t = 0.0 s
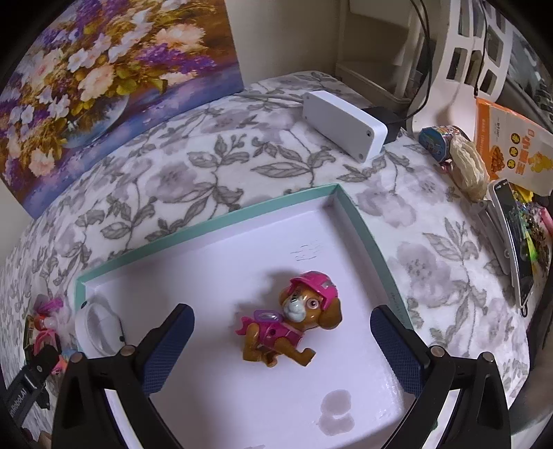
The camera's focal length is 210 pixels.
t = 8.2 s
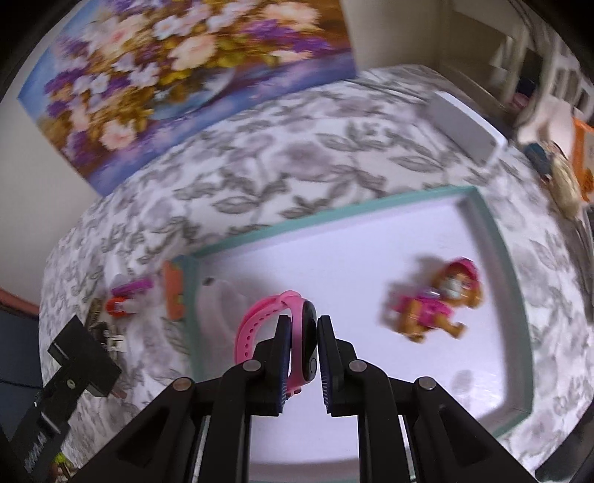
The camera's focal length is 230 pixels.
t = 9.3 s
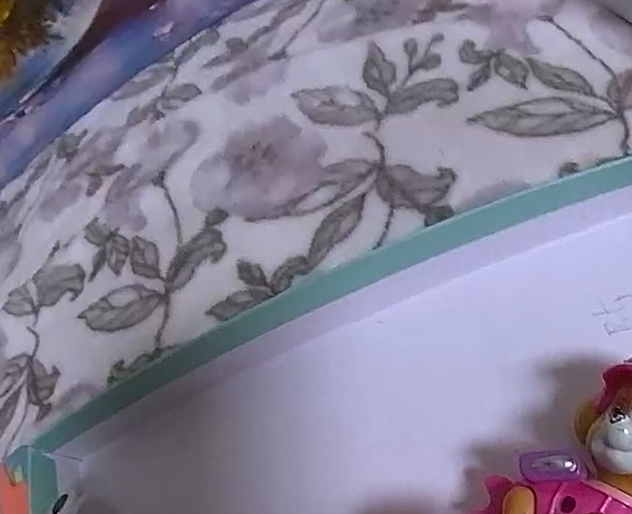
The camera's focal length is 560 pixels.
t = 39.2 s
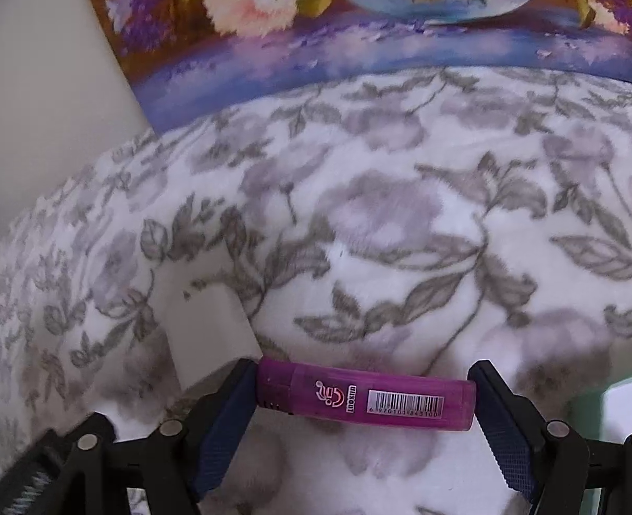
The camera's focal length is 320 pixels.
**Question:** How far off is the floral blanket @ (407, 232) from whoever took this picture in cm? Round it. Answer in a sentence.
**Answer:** From the viewpoint of this photo, the floral blanket @ (407, 232) is 16 centimeters away.

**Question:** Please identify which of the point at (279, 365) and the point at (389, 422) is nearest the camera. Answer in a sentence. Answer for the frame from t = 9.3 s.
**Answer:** Between the point at (279, 365) and the point at (389, 422), the one that comes first in depth is the point at (389, 422).

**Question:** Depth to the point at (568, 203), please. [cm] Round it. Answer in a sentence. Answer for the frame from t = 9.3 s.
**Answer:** Seen from the camera, the point at (568, 203) lies at a depth of 18 centimeters.

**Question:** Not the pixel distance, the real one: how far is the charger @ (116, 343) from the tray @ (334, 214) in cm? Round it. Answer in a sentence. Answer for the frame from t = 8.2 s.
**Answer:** The segment joining the charger @ (116, 343) and the tray @ (334, 214) has a length of 34 centimeters.

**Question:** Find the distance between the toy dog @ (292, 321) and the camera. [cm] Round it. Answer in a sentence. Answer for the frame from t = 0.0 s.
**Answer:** Looking through the camera, the toy dog @ (292, 321) is about 13 centimeters away.

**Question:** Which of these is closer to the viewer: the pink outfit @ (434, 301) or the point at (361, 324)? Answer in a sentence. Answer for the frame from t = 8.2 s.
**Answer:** Looking at the pink outfit @ (434, 301) and the point at (361, 324), the camera sits closer to the pink outfit @ (434, 301).

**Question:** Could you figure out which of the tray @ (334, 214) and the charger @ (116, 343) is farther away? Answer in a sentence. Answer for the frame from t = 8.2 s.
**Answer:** Of the tray @ (334, 214) and the charger @ (116, 343), the one farther from the camera is the charger.

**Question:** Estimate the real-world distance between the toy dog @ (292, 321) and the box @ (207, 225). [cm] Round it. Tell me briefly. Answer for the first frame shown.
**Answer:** Straight-line distance, the toy dog @ (292, 321) to the box @ (207, 225): 10 centimeters.

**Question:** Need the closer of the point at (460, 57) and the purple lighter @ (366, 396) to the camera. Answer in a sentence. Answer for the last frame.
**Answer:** Between the point at (460, 57) and the purple lighter @ (366, 396), the one more in the foreground is the purple lighter @ (366, 396).

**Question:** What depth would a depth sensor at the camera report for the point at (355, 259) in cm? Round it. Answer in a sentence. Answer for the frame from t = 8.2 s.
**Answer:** The range from the camera to the point at (355, 259) is 20 centimeters.

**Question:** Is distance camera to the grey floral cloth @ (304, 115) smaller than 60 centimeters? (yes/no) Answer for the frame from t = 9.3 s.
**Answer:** Yes.

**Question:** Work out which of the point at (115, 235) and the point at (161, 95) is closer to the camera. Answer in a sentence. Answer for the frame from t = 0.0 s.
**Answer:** Comparing the point at (115, 235) with the point at (161, 95), the nearer to the camera is the point at (115, 235).

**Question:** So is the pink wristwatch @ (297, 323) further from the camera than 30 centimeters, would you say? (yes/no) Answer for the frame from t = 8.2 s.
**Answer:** No.

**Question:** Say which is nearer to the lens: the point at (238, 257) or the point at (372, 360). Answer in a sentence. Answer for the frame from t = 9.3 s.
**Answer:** For the point at (238, 257) versus the point at (372, 360), closer to the camera is the point at (372, 360).

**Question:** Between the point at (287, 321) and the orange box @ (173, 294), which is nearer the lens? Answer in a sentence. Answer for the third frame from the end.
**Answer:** Of the orange box @ (173, 294) and the point at (287, 321), the camera is closer to the point at (287, 321).

